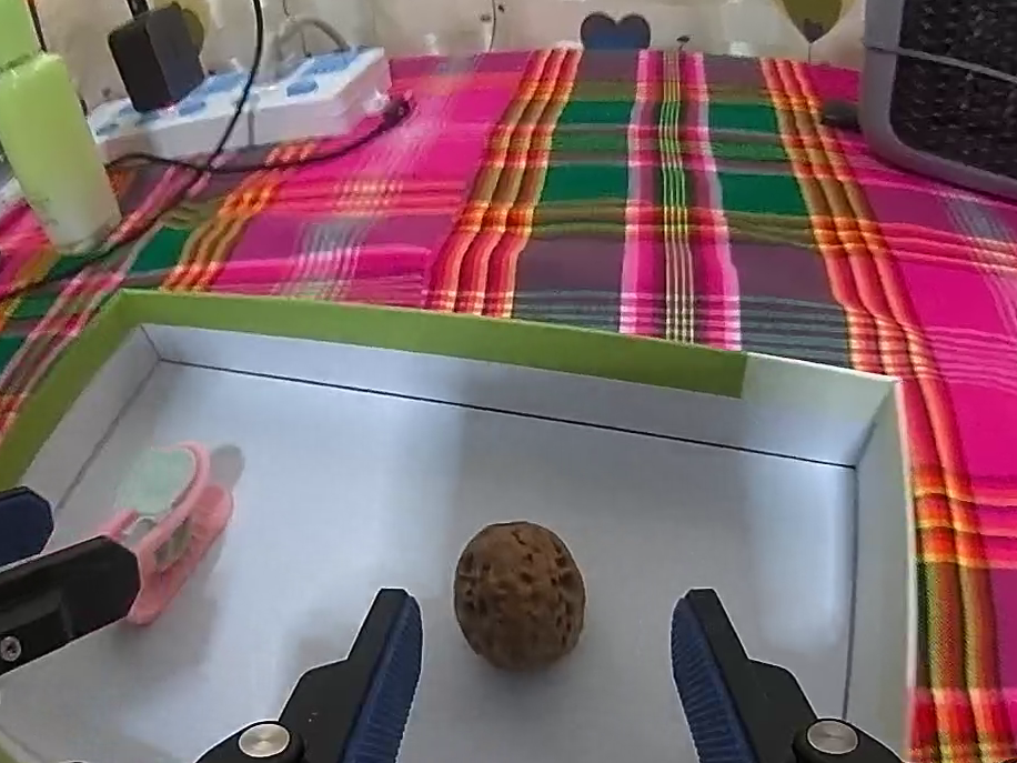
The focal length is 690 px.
Of two statements, 'the grey heater is left of the centre' and 'the grey heater is right of the centre', which is false, the second or the first?
Answer: the first
A person facing toward the camera: which side of the grey heater is the walnut on for them, left or right?
Answer: right
